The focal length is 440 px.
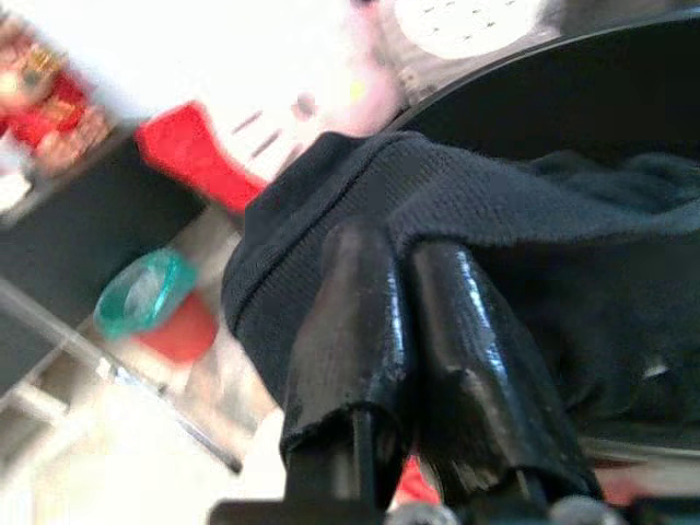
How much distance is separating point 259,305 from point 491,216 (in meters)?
0.066

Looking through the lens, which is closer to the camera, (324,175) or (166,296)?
(324,175)

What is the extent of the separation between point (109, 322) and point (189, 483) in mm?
397

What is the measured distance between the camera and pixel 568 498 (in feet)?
0.198

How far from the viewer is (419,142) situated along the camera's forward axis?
0.385ft

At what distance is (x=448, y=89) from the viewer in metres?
0.285

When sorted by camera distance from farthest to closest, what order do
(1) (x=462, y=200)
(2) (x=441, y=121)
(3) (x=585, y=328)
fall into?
(2) (x=441, y=121)
(3) (x=585, y=328)
(1) (x=462, y=200)

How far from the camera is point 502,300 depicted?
0.224ft

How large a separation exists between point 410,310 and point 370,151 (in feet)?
0.230

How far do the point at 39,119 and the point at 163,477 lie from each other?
881 millimetres

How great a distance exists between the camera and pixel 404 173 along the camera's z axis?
0.373ft

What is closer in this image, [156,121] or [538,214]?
[538,214]

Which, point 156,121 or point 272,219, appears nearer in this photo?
point 272,219

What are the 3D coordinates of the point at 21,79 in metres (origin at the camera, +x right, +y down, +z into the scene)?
(-0.746, -0.406, 0.997)

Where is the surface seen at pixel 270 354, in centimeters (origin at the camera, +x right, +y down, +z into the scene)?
(-2.1, 2.6, 11.7)

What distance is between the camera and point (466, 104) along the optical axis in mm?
289

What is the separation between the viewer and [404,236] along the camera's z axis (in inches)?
3.09

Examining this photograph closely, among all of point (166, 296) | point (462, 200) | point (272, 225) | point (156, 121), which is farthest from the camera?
point (166, 296)

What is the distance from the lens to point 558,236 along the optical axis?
3.40 inches

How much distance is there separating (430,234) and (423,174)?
3.4 cm

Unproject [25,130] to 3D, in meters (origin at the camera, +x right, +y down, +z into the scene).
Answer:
(-0.762, -0.300, 1.030)

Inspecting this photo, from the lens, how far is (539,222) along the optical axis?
8.7 cm
